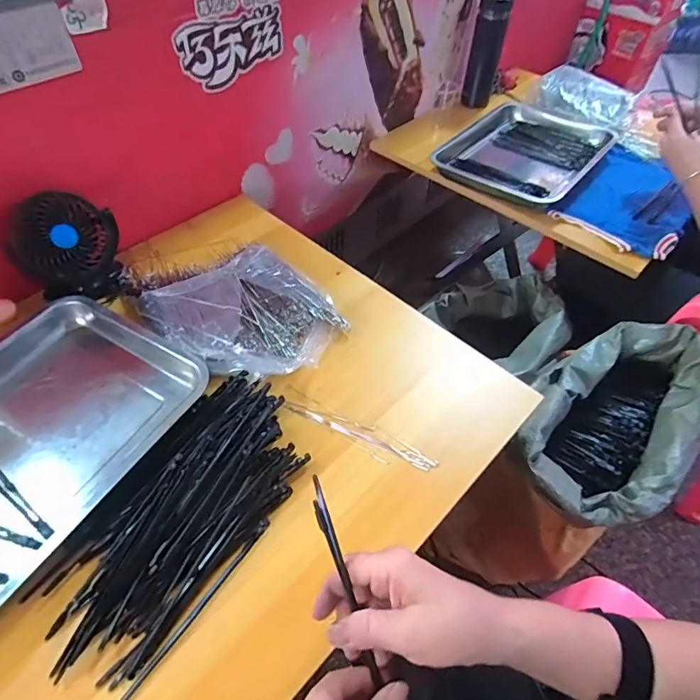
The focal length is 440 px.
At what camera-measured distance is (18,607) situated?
384 millimetres

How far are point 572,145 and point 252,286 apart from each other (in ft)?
2.581

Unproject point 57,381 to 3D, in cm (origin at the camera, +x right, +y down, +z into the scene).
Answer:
(-35.1, 3.8, 53.4)

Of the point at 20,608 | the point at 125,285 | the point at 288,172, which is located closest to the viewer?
the point at 20,608

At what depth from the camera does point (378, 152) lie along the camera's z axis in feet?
3.229

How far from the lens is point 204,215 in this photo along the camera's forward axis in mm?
748

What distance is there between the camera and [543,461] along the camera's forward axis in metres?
0.546

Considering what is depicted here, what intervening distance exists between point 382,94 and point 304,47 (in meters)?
0.245

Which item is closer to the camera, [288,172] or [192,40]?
[192,40]

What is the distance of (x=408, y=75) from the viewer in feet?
3.069

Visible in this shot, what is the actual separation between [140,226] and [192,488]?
451 millimetres

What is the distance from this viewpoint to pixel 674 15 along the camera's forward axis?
1234 millimetres

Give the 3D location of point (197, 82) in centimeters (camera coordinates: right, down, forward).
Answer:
(-21.4, -37.4, 62.1)

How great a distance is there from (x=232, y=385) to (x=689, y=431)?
0.607m

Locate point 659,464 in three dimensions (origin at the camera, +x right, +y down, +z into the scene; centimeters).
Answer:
(40.7, 15.1, 58.5)

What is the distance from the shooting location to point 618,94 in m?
1.000

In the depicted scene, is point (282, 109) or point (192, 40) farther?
point (282, 109)

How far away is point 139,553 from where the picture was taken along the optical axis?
391 millimetres

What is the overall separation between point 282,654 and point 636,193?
0.972m

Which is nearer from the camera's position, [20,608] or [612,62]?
[20,608]

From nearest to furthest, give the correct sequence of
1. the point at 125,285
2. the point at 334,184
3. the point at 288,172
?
the point at 125,285, the point at 288,172, the point at 334,184

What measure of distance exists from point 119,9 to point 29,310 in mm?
386

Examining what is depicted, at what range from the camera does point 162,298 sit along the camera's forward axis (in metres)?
0.568
